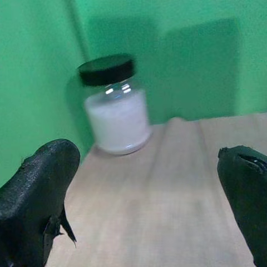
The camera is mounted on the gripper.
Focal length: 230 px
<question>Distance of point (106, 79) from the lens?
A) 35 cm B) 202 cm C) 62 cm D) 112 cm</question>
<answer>A</answer>
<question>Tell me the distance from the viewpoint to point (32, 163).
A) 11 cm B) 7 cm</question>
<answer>B</answer>
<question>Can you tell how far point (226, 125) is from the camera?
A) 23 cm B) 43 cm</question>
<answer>B</answer>
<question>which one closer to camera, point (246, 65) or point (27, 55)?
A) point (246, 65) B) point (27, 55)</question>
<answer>B</answer>
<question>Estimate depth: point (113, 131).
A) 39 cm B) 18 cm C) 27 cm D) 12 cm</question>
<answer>A</answer>
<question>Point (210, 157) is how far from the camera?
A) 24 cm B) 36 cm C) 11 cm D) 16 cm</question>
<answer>B</answer>
